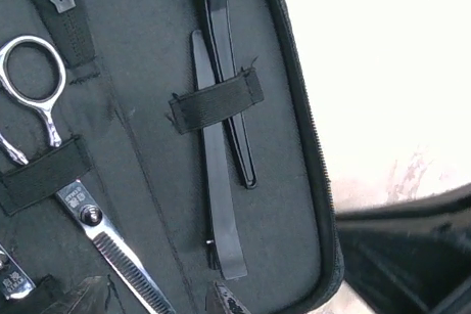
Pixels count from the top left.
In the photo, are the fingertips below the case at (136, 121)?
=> Yes.
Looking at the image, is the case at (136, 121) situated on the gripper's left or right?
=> Left, that's it.
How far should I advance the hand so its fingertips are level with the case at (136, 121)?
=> Estimated 8.4 cm.
